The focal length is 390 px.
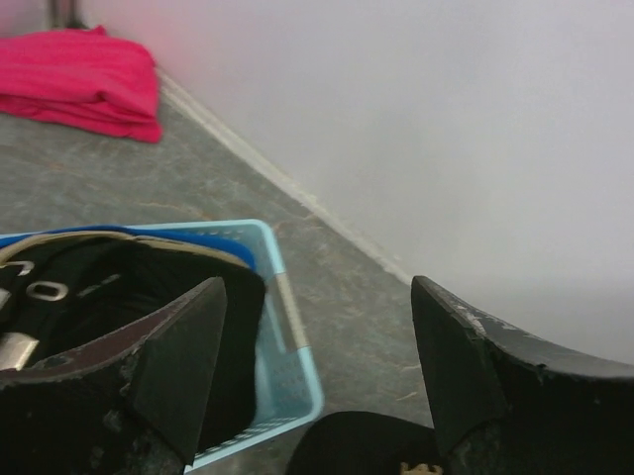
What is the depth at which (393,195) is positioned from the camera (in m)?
0.51

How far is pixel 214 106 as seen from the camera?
54.0cm

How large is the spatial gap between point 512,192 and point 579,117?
0.10 m

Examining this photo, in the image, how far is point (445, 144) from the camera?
1.431ft

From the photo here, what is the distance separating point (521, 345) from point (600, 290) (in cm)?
51.9

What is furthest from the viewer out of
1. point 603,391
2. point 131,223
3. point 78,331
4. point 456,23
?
point 131,223

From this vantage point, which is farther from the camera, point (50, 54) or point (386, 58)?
point (50, 54)

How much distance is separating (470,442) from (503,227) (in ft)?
1.43

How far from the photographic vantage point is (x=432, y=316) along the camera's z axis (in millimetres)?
120

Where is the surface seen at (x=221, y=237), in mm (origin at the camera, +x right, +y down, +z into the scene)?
(-100, 0, 380)

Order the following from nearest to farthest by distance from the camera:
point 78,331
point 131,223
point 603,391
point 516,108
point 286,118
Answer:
point 603,391 → point 78,331 → point 516,108 → point 131,223 → point 286,118

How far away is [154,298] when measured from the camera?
347 mm

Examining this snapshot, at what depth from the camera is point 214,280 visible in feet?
0.46

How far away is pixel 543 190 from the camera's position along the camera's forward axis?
0.43m

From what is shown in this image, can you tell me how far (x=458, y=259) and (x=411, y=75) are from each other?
262 mm

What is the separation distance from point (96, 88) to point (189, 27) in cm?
13.9

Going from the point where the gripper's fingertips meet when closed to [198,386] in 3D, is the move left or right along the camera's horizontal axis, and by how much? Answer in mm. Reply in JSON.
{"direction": "left", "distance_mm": 35}

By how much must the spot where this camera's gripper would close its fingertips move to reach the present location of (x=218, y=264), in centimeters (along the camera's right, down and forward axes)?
(-9.4, 0.7, 20.8)

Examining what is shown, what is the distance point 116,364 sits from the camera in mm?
72

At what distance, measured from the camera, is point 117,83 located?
1.472ft

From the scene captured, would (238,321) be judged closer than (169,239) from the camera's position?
No

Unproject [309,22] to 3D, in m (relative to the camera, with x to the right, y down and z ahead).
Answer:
(-0.014, -0.229, 0.409)

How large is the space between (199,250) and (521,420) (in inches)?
12.56

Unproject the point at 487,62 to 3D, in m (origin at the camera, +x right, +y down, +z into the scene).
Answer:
(0.157, -0.166, 0.365)

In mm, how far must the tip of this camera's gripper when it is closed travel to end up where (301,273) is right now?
370

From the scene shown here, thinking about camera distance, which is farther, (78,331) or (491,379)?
(78,331)

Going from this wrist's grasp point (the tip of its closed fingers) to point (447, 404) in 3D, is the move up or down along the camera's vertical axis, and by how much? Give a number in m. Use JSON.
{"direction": "down", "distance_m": 0.027}
